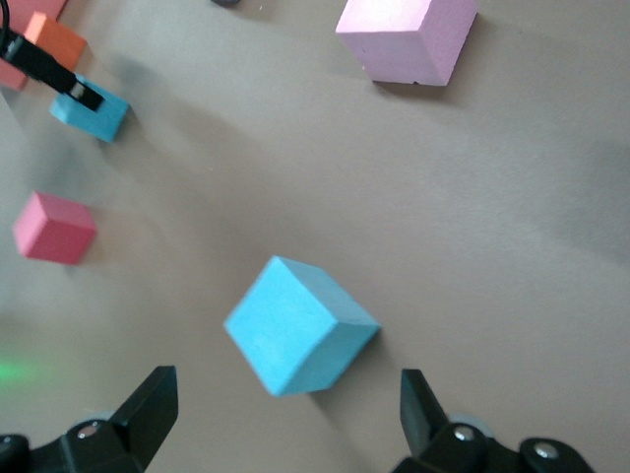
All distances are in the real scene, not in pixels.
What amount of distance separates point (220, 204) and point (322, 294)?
18.1 centimetres

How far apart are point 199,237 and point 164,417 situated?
25.5 cm

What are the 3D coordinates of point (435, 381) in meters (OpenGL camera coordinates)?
(0.072, -0.088, -0.232)

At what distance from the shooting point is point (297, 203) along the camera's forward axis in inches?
12.64

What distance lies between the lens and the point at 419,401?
0.398ft

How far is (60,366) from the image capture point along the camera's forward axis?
45.9 centimetres

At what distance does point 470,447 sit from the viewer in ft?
0.32

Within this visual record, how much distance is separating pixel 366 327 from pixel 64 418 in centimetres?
39.9

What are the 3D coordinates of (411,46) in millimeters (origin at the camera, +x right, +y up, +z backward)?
(60, 122, -241)

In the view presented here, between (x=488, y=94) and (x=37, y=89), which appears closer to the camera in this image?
(x=488, y=94)

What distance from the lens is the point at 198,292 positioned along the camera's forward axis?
1.183 ft

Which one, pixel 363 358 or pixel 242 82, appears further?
pixel 242 82

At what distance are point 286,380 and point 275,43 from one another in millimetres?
324

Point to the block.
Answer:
(298, 325)

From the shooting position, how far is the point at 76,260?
48.8 cm

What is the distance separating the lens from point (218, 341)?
334 mm

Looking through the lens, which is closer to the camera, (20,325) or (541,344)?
(541,344)

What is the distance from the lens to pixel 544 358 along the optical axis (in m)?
0.20
